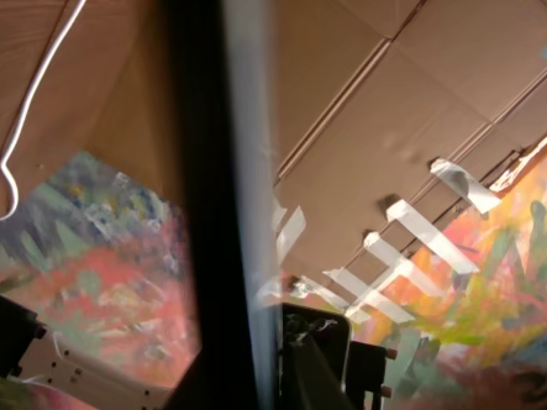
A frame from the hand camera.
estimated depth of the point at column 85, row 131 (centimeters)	85
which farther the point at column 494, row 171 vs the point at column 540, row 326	point at column 540, row 326
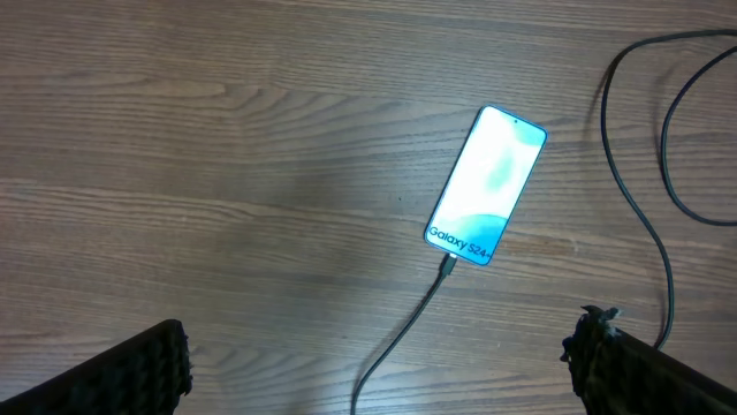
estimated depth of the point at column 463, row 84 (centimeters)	39
